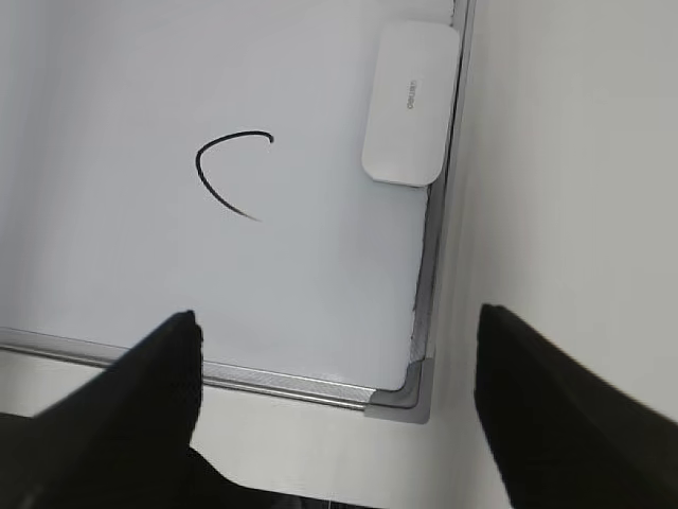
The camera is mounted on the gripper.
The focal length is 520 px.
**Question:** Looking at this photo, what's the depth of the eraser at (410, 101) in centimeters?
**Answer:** The distance between the lens and the eraser at (410, 101) is 42.9 centimeters.

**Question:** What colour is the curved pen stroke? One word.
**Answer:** Black

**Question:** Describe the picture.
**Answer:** A framed whiteboard with a short curved line drawn on it and an eraser resting on it lies on a pale surface, with two dark gripper fingers in the foreground.

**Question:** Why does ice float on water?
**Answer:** Ice floats because it is less dense than liquid water.

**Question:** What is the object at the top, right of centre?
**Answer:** It is a white whiteboard eraser with rounded corners.

